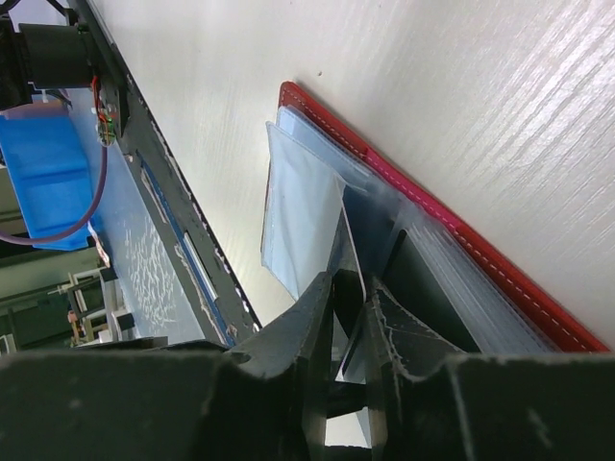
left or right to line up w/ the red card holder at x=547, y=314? right
